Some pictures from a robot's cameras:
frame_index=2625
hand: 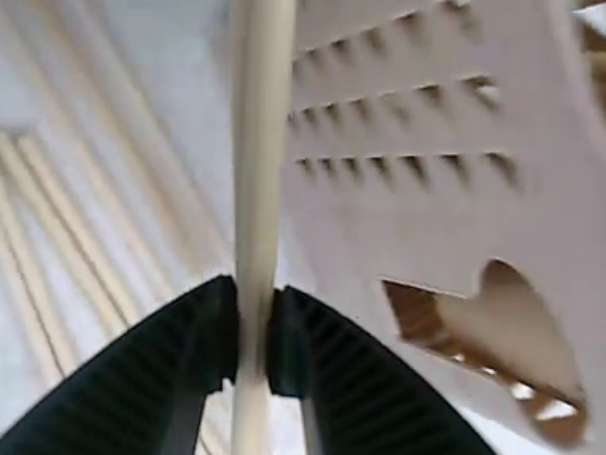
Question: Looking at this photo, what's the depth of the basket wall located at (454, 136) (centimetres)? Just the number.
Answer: 14.8

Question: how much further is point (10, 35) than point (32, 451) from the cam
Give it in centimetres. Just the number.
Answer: 12.2

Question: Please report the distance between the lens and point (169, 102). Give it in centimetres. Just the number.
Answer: 23.5

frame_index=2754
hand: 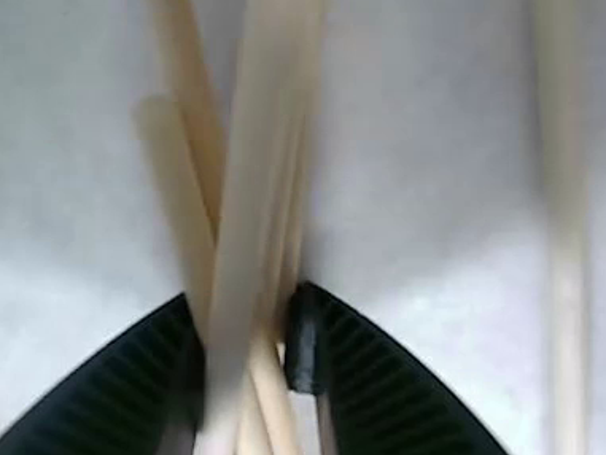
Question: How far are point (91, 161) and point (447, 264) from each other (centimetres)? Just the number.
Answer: 6.3

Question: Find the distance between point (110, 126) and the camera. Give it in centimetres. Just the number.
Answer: 11.3

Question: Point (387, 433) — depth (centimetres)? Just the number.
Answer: 9.7

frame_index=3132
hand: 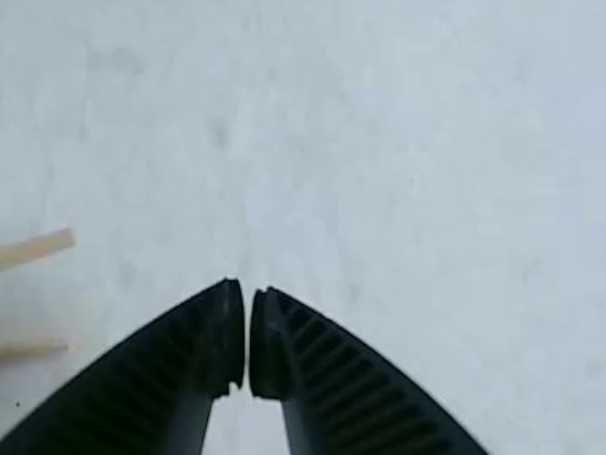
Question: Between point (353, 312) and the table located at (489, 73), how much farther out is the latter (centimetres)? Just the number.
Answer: 4.4

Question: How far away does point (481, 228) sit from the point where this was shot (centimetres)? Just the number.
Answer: 25.2

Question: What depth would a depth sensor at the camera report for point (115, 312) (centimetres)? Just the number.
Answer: 22.1

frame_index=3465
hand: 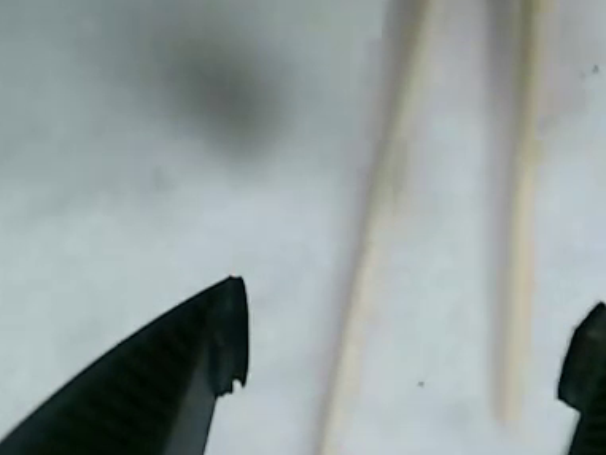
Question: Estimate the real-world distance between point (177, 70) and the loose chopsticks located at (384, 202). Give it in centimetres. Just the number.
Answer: 5.0

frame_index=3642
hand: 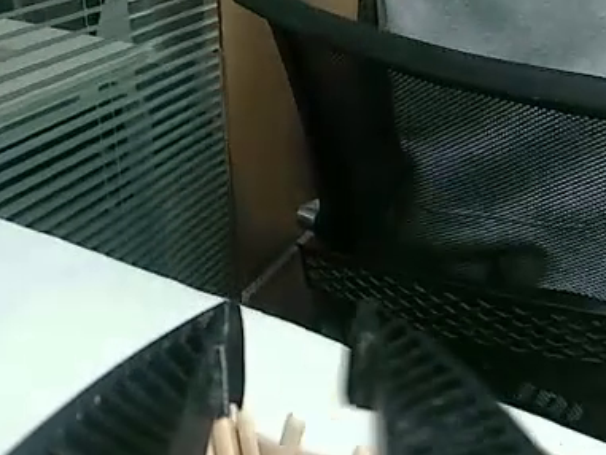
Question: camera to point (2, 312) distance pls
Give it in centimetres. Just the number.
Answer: 52.2

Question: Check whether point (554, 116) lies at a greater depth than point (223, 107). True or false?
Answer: false

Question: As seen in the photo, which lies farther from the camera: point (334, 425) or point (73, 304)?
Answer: point (73, 304)

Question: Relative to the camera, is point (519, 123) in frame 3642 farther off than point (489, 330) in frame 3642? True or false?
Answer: false

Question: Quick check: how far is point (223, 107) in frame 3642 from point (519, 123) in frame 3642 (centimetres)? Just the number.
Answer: 63.2

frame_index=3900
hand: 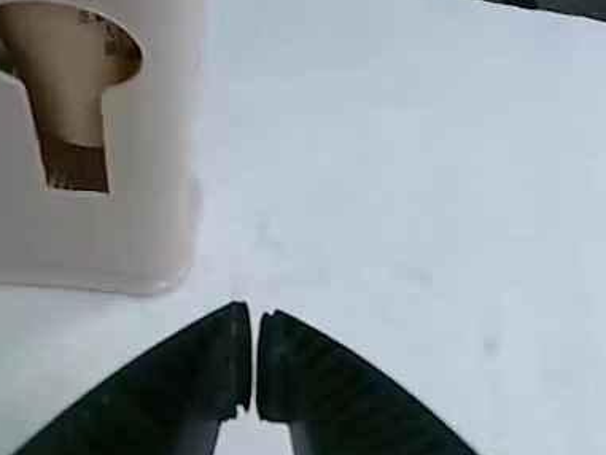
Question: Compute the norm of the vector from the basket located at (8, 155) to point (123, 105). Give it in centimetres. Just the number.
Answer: 4.6

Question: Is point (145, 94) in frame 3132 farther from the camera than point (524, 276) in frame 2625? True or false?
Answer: true

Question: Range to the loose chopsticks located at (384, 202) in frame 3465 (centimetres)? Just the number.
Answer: 15.0

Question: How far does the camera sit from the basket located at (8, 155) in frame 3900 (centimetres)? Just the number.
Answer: 22.9

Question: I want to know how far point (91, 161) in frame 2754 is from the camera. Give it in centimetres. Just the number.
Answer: 11.5

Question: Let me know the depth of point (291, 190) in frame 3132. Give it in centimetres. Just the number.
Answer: 24.6

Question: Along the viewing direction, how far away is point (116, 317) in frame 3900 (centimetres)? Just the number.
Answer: 28.9

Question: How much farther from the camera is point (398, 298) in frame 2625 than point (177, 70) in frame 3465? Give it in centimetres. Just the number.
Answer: 7.3

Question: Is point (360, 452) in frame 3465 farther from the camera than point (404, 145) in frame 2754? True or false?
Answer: true

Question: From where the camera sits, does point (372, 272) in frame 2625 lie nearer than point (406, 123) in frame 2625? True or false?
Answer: false

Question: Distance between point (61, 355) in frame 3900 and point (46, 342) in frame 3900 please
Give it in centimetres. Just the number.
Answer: 0.8

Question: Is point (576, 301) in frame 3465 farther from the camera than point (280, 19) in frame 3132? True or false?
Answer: false

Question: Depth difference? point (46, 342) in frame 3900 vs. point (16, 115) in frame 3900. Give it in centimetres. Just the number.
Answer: 6.2

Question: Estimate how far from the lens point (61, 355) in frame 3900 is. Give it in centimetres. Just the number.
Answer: 27.5

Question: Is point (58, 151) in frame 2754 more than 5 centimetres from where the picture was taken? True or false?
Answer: true

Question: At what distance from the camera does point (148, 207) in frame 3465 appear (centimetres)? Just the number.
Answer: 14.3

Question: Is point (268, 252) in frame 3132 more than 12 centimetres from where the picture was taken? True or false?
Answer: true

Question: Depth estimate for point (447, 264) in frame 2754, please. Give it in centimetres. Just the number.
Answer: 12.8

